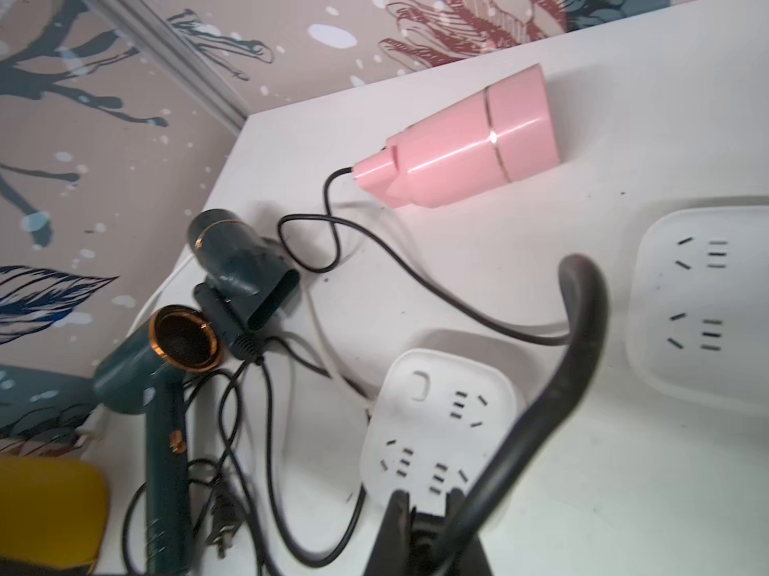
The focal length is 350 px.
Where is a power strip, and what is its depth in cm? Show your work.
Position in the image: (758, 308)
Opposite edges: (758, 414), (768, 205)
Apparent size = √((768 − 758)² + (414 − 205)²) = 209 px
Physical size ≈ 10.0 cm
Depth = focal length × physical size ÷ apparent size = 350 × 10.0 ÷ 209 = 16.7 cm
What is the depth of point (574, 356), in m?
0.06
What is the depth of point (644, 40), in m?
0.28
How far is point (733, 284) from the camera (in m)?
0.18
